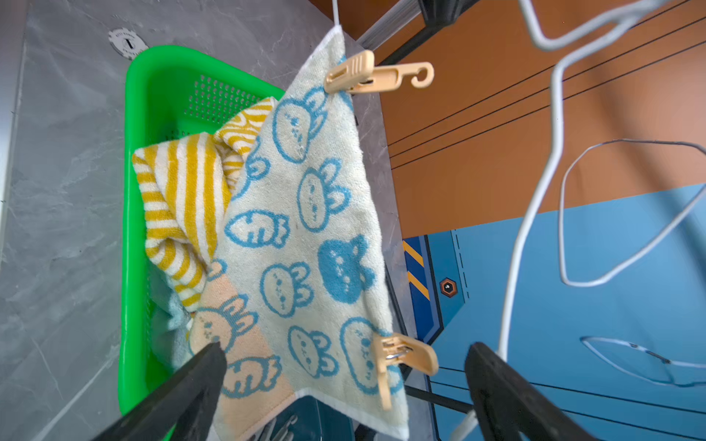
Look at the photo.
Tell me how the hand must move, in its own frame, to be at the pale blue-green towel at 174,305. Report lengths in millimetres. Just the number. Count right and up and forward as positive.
-191, -117, 138
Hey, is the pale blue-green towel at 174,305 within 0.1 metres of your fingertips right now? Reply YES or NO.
NO.
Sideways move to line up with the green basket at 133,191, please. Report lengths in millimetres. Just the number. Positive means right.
-185
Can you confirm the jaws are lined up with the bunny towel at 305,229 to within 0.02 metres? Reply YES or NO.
NO.
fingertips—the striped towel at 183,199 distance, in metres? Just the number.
0.203
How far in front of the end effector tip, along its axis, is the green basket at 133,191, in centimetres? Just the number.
13.6
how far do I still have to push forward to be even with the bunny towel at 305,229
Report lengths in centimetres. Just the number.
11.8
